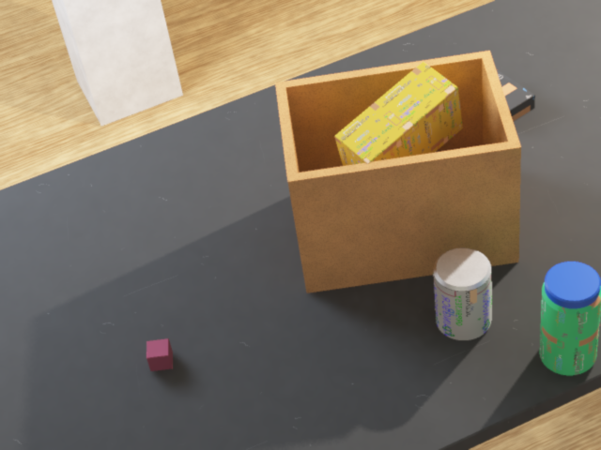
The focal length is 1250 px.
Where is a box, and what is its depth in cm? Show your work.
Pixel: (404, 120)
Endpoints: (362, 162), (454, 85)
Size in the image = √((454 − 362)² + (162 − 85)²) = 120 px
Real size ≈ 16.2 cm
Depth = focal length × real size / size in the image = 1250 × 16.2 / 120 = 168.8 cm
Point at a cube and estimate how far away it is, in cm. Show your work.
Pixel: (160, 354)
Endpoints: (157, 340), (161, 369)
Size in the image = √((161 − 157)² + (369 − 340)²) = 29 px
Real size ≈ 3.9 cm
Depth = focal length × real size / size in the image = 1250 × 3.9 / 29 = 168.1 cm
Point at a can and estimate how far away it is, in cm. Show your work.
Pixel: (462, 293)
Endpoints: (462, 248), (462, 340)
Size in the image = 340 − 248 = 92 px
Real size ≈ 12.5 cm
Depth = focal length × real size / size in the image = 1250 × 12.5 / 92 = 169.8 cm
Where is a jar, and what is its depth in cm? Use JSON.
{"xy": [570, 318], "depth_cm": 151.6}
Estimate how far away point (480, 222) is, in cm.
168.2
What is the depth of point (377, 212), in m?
1.649
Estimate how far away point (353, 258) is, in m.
1.709
